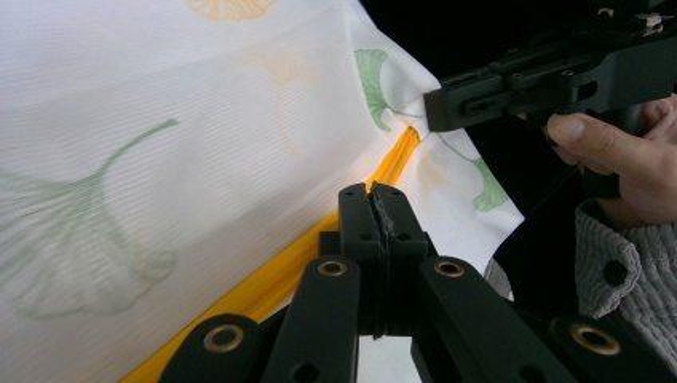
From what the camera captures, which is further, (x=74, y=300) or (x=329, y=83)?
(x=329, y=83)

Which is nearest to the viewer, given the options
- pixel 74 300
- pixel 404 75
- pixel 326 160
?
pixel 74 300

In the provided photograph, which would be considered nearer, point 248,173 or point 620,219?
point 248,173

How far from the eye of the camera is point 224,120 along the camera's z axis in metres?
0.135

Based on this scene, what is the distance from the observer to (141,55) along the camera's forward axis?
12.2 centimetres

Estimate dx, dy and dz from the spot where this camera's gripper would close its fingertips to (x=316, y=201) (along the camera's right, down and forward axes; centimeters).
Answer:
(-1.8, -0.3, 2.9)

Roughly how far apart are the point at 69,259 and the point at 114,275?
0.036 ft

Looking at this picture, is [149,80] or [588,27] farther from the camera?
[588,27]

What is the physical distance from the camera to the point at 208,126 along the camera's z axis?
0.129 metres

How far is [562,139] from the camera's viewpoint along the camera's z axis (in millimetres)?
189

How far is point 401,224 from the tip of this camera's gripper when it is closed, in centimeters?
2.7

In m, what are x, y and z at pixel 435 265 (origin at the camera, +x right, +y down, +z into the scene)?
(0.020, 0.015, 0.072)

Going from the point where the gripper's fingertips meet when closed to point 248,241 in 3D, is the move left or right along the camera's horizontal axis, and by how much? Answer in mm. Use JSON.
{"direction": "left", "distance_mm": 38}

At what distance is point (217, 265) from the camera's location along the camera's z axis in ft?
0.328

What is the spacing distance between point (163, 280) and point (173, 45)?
89 mm

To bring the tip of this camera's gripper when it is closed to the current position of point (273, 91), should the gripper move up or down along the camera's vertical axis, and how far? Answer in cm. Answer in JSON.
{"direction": "up", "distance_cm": 5.3}

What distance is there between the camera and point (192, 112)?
0.127 meters

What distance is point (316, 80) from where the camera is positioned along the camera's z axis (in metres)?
0.176

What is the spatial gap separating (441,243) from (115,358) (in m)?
0.151

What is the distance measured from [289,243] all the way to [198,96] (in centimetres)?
6.6

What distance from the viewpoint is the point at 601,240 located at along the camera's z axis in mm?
227

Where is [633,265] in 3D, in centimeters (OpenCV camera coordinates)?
(17.8, 4.5, 20.8)

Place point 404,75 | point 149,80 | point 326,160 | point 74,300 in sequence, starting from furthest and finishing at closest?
point 404,75
point 326,160
point 149,80
point 74,300

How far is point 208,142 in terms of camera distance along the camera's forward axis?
0.127 metres

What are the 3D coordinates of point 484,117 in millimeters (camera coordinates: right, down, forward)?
(83, -42, 196)

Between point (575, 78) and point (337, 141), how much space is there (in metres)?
0.118
